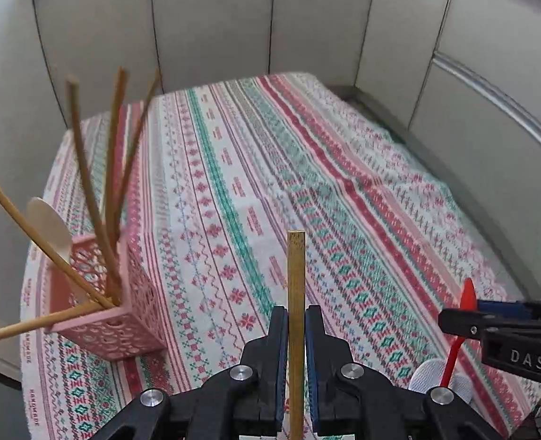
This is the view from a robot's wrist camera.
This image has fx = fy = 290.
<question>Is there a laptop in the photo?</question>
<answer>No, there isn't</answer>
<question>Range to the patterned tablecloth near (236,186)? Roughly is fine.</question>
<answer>15 inches</answer>
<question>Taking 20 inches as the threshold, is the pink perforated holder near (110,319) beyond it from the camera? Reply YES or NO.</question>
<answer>NO</answer>
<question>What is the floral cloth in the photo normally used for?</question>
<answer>Covering a table</answer>
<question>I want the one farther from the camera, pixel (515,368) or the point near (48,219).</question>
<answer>The point near (48,219)</answer>
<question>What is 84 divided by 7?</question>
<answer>84 divided by 7 is 12.</answer>
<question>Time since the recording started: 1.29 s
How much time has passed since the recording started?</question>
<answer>1.29 seconds have passed since the recording started.</answer>
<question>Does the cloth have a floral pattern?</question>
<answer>Yes, it does</answer>
